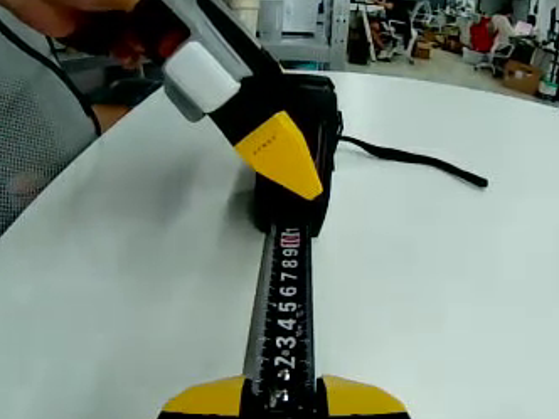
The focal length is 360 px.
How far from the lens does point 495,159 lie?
12.30 inches

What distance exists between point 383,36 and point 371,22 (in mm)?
226

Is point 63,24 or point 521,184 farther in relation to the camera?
point 521,184

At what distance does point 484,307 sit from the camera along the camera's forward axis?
0.535 feet

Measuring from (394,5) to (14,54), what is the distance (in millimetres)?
4482

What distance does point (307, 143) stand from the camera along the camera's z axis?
192mm

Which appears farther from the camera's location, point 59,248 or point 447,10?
point 447,10

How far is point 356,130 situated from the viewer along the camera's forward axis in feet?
1.14

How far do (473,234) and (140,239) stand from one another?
216 mm

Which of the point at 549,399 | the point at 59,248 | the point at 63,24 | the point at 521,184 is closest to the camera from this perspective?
the point at 549,399

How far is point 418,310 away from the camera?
0.541ft

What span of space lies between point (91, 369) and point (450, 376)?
160mm

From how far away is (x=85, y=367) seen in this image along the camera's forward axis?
13.3 cm

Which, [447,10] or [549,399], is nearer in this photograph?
[549,399]

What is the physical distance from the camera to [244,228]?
219 millimetres

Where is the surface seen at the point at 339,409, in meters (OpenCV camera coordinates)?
(0.015, 0.052, 0.081)

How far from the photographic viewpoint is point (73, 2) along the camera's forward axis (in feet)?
0.41

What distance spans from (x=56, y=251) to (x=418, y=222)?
9.34 inches

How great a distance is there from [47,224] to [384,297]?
0.23m

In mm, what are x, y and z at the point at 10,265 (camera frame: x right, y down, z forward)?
(-174, 36, 181)

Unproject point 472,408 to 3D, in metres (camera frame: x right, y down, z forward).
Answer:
(0.081, 0.085, 0.118)

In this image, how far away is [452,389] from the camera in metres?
0.13

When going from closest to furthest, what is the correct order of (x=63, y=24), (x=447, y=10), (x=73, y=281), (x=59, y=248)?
1. (x=63, y=24)
2. (x=73, y=281)
3. (x=59, y=248)
4. (x=447, y=10)
